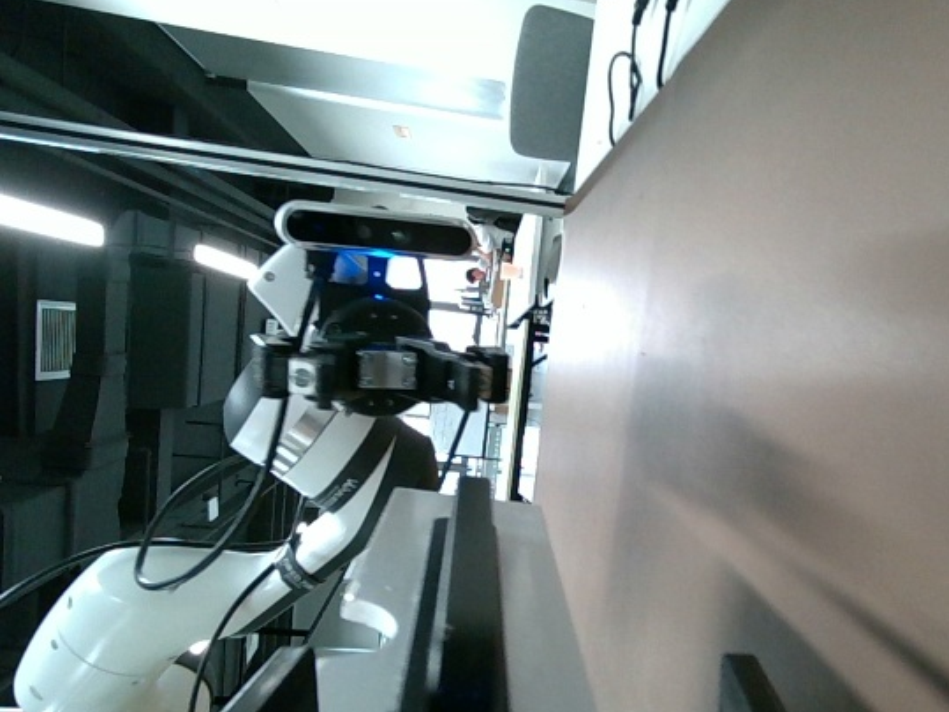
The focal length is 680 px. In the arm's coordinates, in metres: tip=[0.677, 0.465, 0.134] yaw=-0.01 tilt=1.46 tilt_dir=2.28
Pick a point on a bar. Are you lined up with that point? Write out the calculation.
Bar: at (470, 670)
Spot straight below the gripper: (522, 665)
Error right in the image ≈ 0.011 m (measured in the arm's xy plane; from this camera angle, the point appears left of the landing spot)
Error up in the image ≈ -0.006 m
Image right, in the arm's axes = (cos(yaw), sin(yaw)) = (cos(-0.01), sin(-0.01)) = (1.000, -0.010)
Image up, in the arm's axes = (-sin(yaw), cos(yaw)) = (0.010, 1.000)
Move = error right · image right + error up · image up = 0.011 · (1.000, -0.010) + (-0.006) · (0.010, 1.000) = (0.011, -0.006) m
Goal = tip + move = (0.677, 0.465) + (0.011, -0.006) = (0.688, 0.459) m
Length of the move = √(0.011² + (-0.006)²) = 0.013 m
Lined up (within 0.02 m)? 0.013 < 0.02, so yes
